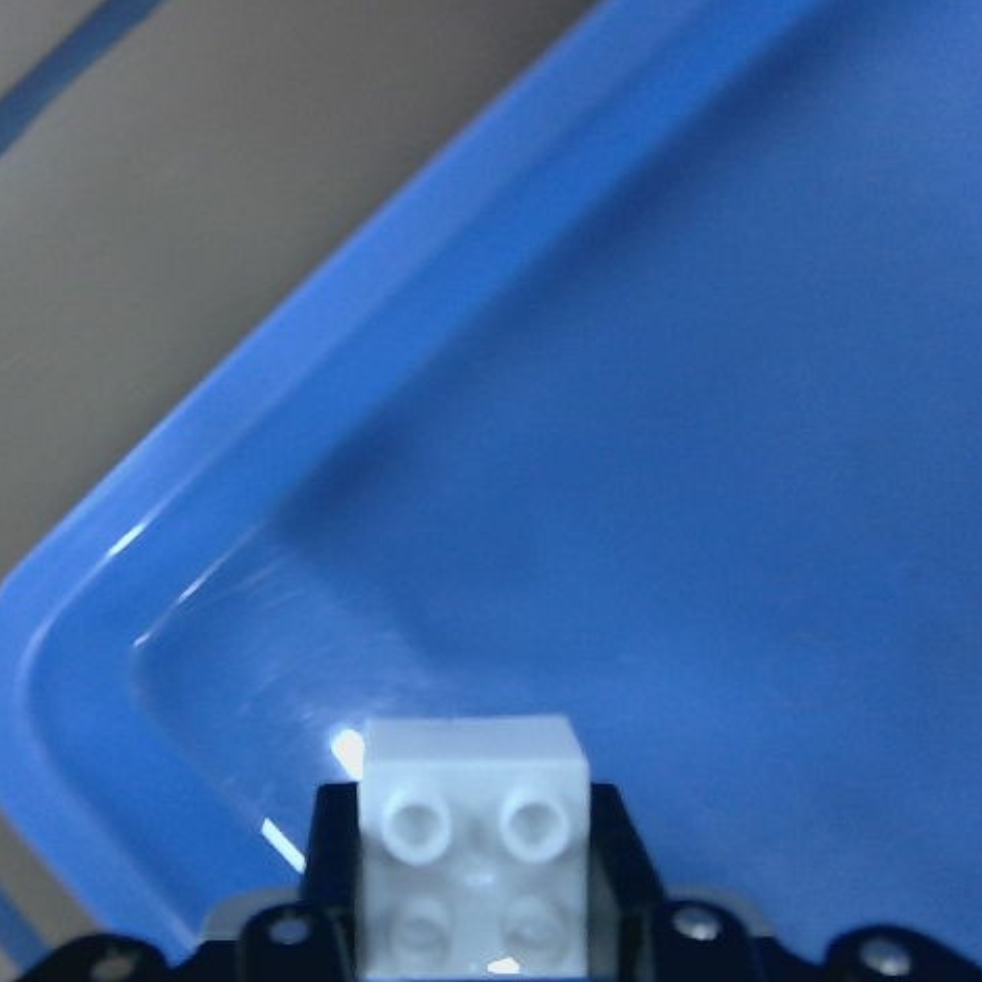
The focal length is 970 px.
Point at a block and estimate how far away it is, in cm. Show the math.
Location: (472, 803)
Endpoints: (363, 847), (586, 847)
Span in the image = 586 - 363 = 223 px
Physical span ≈ 3.1 cm
Distance = focal length × physical span / span in the image = 970 × 3.1 / 223 = 13.5 cm
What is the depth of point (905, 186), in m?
0.210
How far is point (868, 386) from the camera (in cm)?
21.2
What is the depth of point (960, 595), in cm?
21.1
